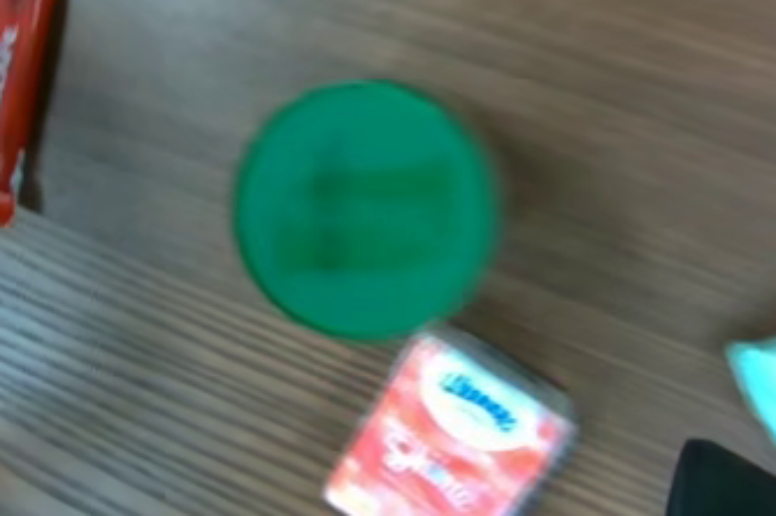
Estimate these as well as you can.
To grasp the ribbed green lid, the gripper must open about 6.5 centimetres.
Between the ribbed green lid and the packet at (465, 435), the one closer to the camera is the ribbed green lid.
